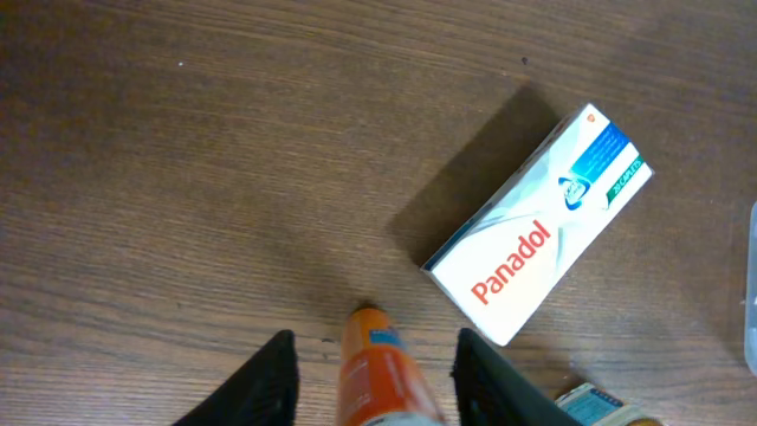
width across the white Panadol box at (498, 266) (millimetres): 51
